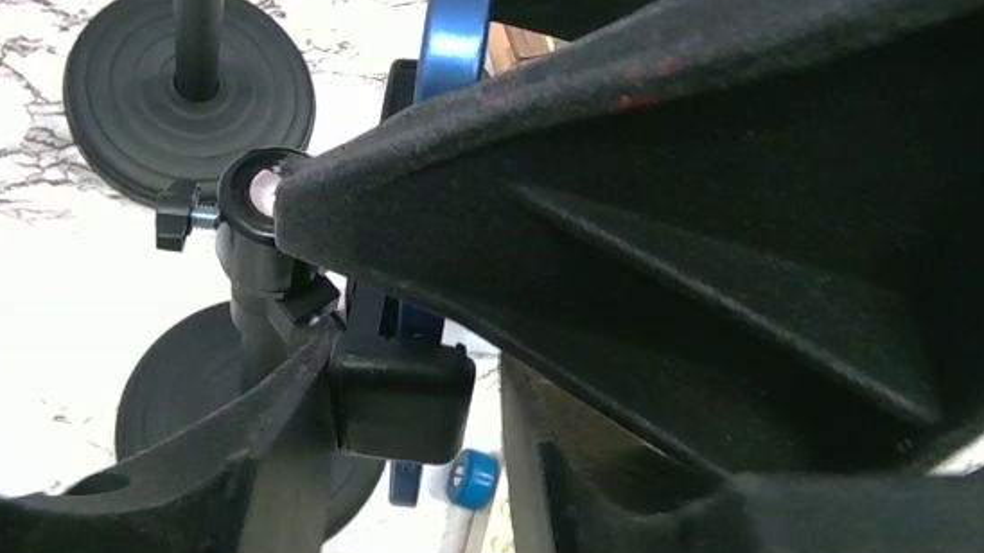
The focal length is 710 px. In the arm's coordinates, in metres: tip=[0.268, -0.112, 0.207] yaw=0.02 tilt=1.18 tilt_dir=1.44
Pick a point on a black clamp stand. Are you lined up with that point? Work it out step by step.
Black clamp stand: at (184, 78)
Where the gripper would land, going straight down: (420, 355)
Offset right in the picture ≈ -0.061 m
Offset up in the picture ≈ 0.138 m
Picture right, in the arm's axes = (cos(yaw), sin(yaw)) = (cos(0.02), sin(0.02)) = (1.000, 0.020)
Picture up, in the arm's axes = (-sin(yaw), cos(yaw)) = (-0.020, 1.000)
Move = offset right × picture right + offset up × picture up = -0.061 × (1.000, 0.020) + 0.138 × (-0.020, 1.000) = (-0.064, 0.137) m
Goal = tip + move = (0.268, -0.112) + (-0.064, 0.137) = (0.204, 0.025) m
Distance to move = √((-0.064)² + 0.137²) = 0.151 m
Lined up (within 0.02 m)? 0.151 ≥ 0.02, so no
